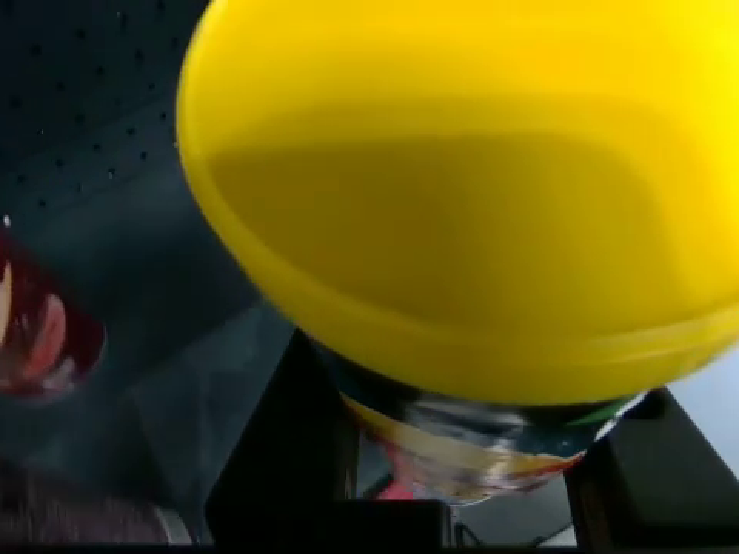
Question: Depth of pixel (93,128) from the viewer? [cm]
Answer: 36.3 centimeters or so.

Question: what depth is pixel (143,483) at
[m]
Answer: The camera is 0.283 meters from pixel (143,483).

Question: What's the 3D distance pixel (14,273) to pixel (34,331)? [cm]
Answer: 3.4 centimeters or so.

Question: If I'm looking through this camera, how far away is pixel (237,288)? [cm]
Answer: Approximately 34.6 centimeters.

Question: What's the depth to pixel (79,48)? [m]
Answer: It's roughly 0.326 meters from the lens.

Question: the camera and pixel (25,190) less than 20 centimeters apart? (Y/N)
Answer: N

